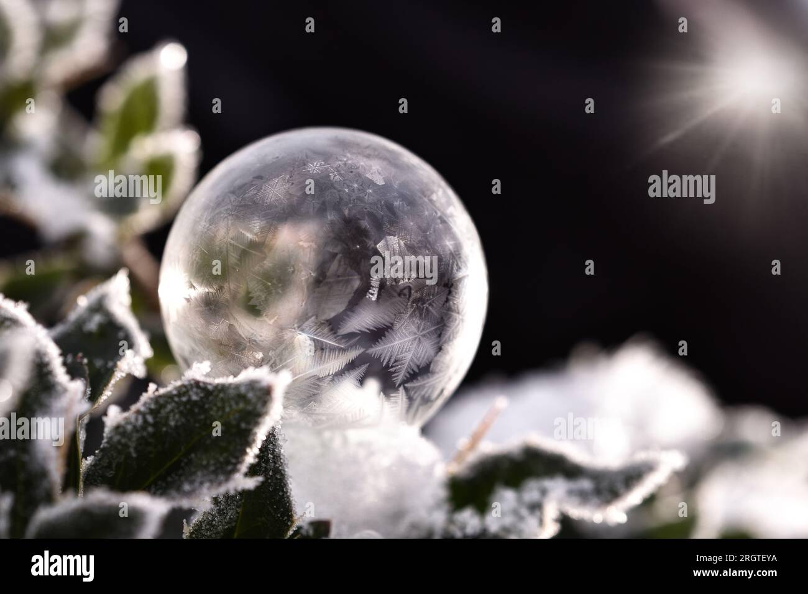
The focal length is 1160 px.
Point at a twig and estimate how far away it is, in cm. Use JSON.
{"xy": [477, 434], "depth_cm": 15.4}
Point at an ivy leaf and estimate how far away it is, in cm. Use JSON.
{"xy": [547, 489], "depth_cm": 13.5}
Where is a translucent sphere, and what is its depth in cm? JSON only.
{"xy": [329, 276], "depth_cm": 13.6}
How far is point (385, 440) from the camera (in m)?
0.14
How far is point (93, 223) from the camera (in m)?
0.21
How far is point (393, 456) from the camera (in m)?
0.14
